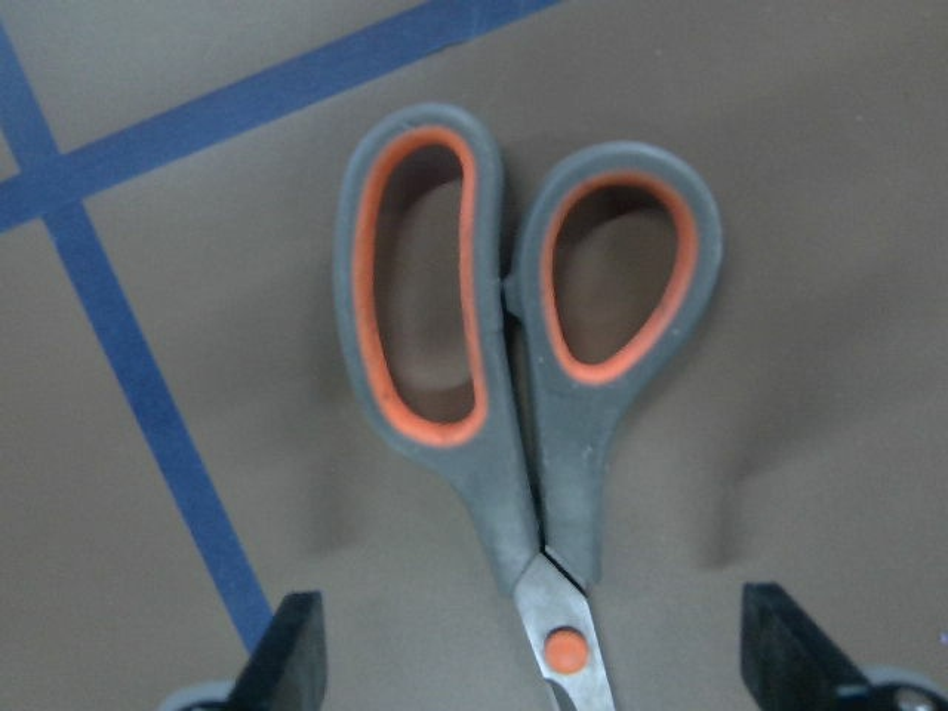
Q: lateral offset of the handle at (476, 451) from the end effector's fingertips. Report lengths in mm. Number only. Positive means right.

-12

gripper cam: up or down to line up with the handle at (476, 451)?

up

